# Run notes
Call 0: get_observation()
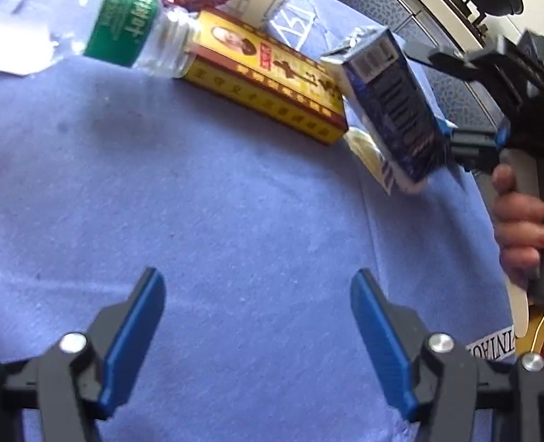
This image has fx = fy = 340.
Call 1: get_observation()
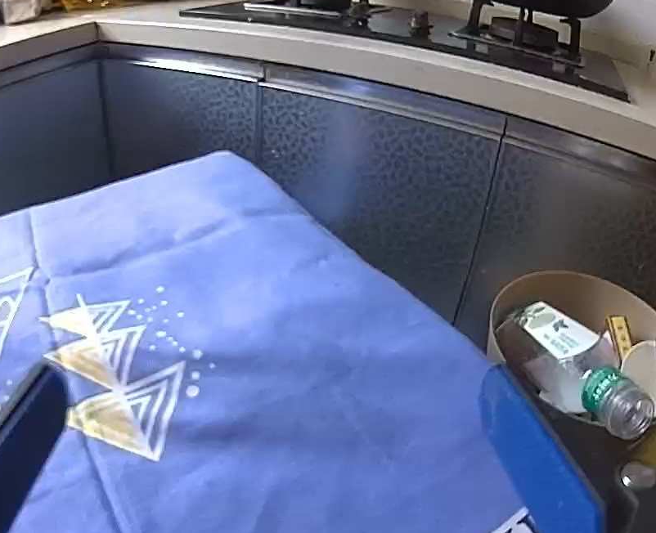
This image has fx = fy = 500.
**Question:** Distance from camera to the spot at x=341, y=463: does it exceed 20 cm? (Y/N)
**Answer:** Y.

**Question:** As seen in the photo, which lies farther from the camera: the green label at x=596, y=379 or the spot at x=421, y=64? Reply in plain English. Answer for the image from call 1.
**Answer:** The spot at x=421, y=64 is more distant.

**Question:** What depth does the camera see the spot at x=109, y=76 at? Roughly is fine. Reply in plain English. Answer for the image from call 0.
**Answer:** About 16 cm from the camera.

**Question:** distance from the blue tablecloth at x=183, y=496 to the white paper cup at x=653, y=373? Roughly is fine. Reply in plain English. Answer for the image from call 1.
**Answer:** It comes to 39 cm.

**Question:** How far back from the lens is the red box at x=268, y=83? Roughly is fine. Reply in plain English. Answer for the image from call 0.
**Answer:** Somewhere near 19 cm.

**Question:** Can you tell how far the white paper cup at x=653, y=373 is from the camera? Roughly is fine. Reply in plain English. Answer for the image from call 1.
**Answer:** 38 cm.

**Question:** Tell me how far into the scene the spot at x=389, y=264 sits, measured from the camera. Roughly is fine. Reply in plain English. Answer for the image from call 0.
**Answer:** The spot at x=389, y=264 sits about 24 cm away.

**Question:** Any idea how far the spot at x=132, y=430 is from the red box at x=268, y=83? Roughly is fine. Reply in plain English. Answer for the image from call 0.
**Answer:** My estimate is 19 cm.

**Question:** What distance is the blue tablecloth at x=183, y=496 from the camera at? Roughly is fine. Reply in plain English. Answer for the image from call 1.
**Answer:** I'd estimate 25 cm.

